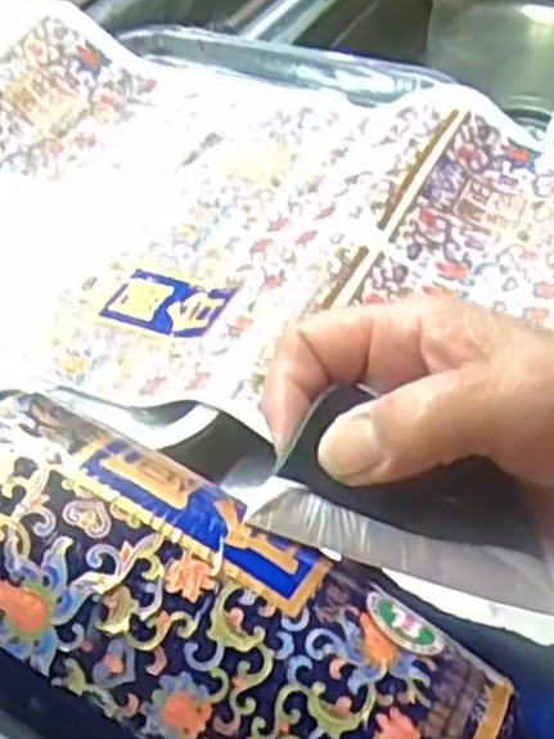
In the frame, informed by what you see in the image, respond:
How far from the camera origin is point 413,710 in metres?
0.219

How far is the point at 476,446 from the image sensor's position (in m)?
0.254

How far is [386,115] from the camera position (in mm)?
605

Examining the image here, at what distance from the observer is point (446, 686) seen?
0.743 ft

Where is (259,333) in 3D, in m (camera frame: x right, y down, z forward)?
(-0.008, -0.015, 0.447)

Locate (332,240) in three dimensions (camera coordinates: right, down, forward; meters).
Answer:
(0.027, -0.062, 0.497)

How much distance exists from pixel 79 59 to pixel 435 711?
559mm

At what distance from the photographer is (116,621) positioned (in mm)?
220

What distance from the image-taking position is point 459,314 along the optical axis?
0.926 feet

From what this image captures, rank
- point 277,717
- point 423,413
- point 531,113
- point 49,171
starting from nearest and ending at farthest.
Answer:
1. point 277,717
2. point 423,413
3. point 49,171
4. point 531,113

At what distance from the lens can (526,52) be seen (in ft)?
2.938

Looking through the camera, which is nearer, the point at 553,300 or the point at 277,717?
the point at 277,717

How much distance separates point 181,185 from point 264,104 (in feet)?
0.311

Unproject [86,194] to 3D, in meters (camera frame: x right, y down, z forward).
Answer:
(-0.110, -0.100, 0.579)

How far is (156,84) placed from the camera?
2.204 ft

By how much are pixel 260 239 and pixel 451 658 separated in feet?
1.075

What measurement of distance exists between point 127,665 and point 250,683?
0.091 ft

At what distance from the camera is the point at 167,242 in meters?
0.535

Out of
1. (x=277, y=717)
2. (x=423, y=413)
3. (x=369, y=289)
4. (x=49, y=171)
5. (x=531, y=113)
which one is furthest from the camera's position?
(x=531, y=113)

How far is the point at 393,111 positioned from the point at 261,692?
1.493 ft

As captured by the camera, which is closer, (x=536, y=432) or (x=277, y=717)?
(x=277, y=717)

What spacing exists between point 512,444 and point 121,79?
499 millimetres

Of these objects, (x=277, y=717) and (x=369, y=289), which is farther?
(x=369, y=289)
